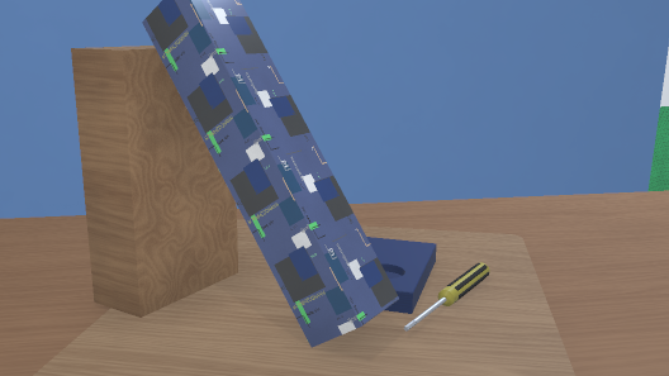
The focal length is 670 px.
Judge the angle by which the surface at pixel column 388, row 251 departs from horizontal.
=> 0 degrees
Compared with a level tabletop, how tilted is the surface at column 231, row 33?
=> 56 degrees
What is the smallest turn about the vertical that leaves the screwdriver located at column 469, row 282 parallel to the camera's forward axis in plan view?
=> 33 degrees
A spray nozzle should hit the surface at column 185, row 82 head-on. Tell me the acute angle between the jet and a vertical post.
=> 90 degrees
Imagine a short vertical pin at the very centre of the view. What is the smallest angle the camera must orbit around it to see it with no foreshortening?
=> 14 degrees
